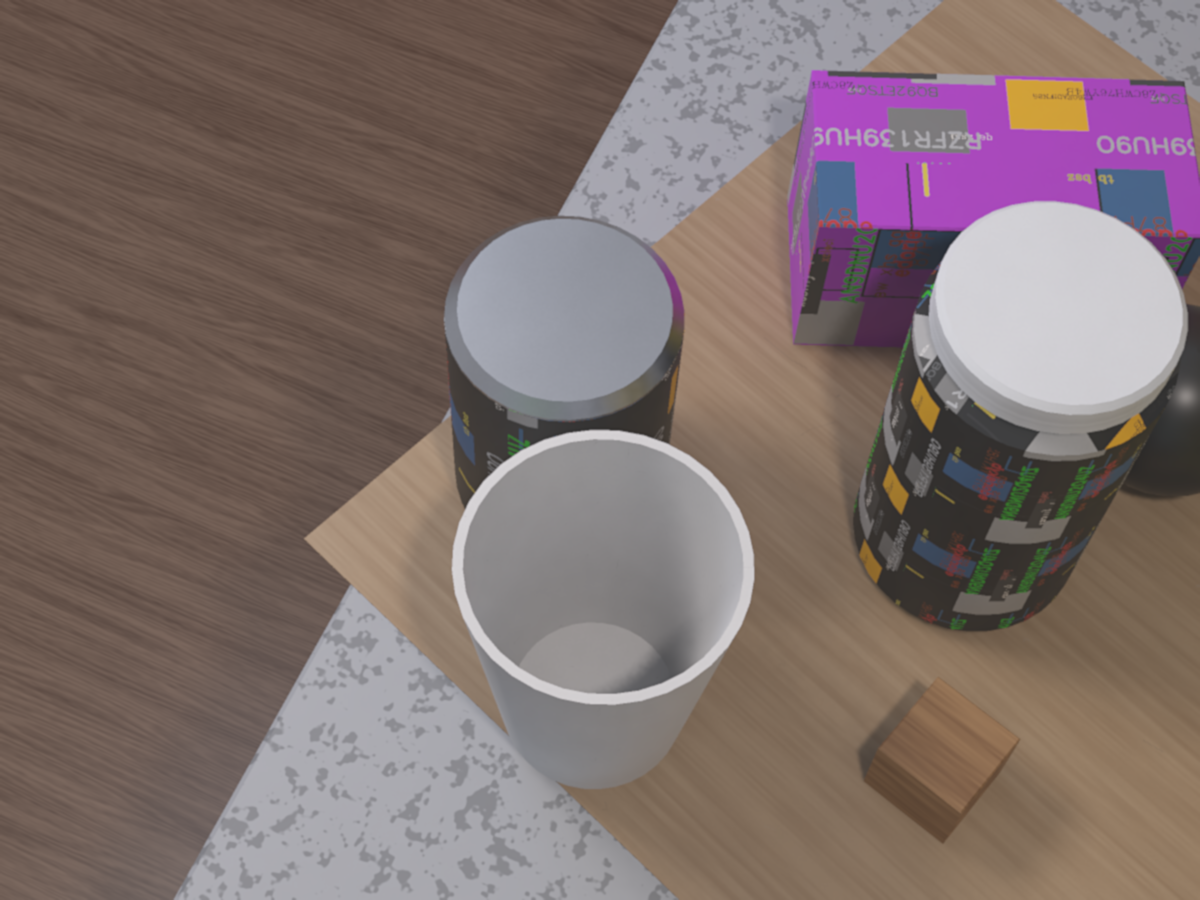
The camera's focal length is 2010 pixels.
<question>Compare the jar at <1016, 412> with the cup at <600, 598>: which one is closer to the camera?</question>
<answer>The jar.</answer>
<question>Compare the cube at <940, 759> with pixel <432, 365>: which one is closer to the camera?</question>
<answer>The cube at <940, 759>.</answer>
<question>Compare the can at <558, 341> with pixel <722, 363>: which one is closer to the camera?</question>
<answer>The can at <558, 341>.</answer>
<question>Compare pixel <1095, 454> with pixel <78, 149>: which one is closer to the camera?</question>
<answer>Pixel <1095, 454>.</answer>
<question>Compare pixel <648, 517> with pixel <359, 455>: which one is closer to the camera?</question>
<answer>Pixel <648, 517>.</answer>
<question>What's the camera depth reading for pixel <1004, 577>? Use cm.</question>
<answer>64.3 cm.</answer>
